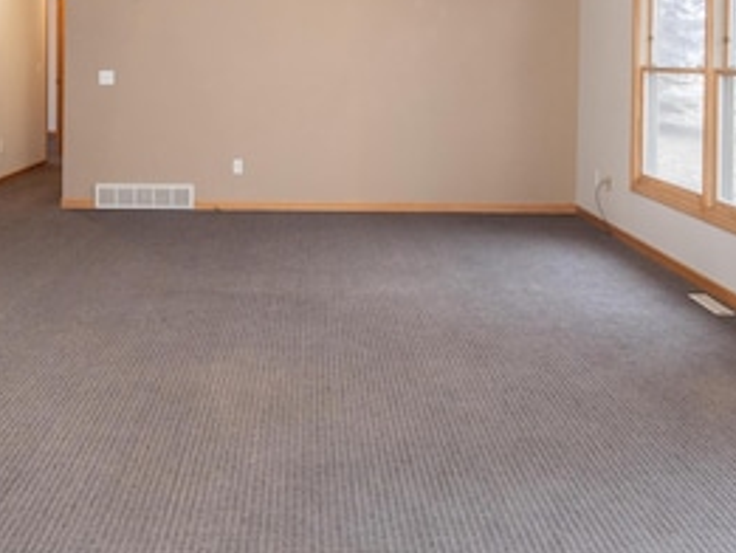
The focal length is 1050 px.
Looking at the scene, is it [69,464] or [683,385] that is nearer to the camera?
[69,464]

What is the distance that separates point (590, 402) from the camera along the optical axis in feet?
12.7

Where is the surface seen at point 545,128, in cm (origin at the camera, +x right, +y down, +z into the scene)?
(143, -122, 858)

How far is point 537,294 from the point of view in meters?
5.63

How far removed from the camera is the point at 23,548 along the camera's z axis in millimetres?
2589

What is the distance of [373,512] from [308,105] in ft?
19.4

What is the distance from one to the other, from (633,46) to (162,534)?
5458 millimetres

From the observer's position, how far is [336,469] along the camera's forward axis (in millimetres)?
3172

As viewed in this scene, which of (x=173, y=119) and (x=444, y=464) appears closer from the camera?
(x=444, y=464)

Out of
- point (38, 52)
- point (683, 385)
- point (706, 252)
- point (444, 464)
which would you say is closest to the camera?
point (444, 464)

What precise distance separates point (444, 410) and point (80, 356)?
1532 millimetres

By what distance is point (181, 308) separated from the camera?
5.13 m

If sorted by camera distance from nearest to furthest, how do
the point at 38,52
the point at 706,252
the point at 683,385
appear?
the point at 683,385, the point at 706,252, the point at 38,52

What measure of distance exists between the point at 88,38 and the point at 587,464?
6.21m

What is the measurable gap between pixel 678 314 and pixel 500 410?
188cm

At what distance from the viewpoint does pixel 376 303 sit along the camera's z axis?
5.35 m

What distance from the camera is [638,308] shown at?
5.37 meters

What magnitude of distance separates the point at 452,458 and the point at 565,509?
45 cm

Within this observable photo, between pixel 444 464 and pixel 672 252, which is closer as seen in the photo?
pixel 444 464

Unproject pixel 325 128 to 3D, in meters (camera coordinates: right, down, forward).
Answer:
(-0.35, -1.21, 8.46)

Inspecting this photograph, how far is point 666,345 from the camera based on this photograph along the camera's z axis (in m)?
4.69

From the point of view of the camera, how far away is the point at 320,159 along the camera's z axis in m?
8.51

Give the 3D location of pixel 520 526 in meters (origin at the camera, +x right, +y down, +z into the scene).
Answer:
(0.39, 0.64, 2.82)
